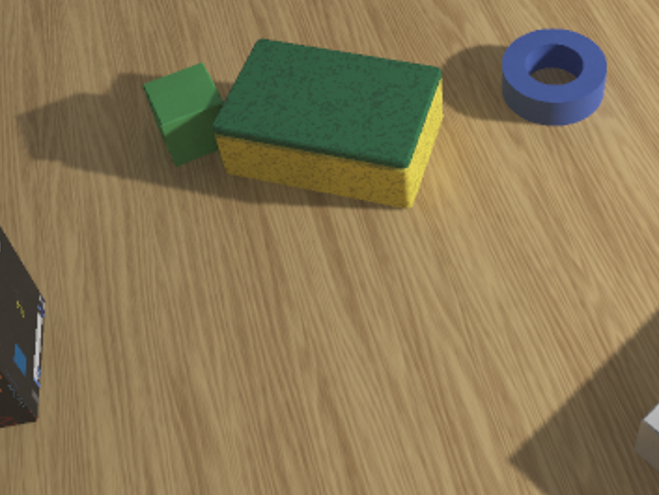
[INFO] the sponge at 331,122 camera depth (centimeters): 52.3
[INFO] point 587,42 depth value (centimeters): 56.3
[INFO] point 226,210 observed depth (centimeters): 54.8
